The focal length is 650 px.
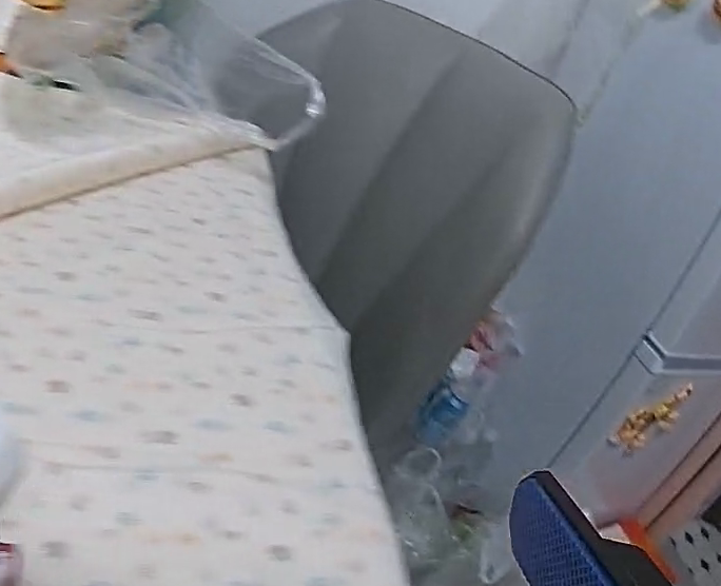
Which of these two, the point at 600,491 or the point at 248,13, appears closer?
the point at 248,13

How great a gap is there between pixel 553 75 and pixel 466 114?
572 millimetres

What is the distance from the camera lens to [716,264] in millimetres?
906

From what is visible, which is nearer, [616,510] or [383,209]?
[383,209]

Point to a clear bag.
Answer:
(143,46)

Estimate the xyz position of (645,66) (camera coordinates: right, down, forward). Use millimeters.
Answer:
(515, -390, 1019)

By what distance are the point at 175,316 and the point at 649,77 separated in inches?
38.76

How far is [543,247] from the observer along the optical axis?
123.2 centimetres

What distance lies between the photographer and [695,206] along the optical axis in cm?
94.2

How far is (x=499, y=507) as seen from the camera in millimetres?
1228

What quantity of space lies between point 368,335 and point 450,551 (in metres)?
0.502

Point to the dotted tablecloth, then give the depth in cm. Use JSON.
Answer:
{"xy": [143, 364], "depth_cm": 30.4}

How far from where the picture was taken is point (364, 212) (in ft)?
2.644

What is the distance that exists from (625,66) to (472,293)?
2.270ft

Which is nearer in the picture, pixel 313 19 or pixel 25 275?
pixel 25 275

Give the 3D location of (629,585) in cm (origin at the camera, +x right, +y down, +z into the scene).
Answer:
(3.9, 4.0, 7.9)

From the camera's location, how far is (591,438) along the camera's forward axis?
1086mm

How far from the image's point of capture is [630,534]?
4.378ft

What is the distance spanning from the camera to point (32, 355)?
10.86 inches
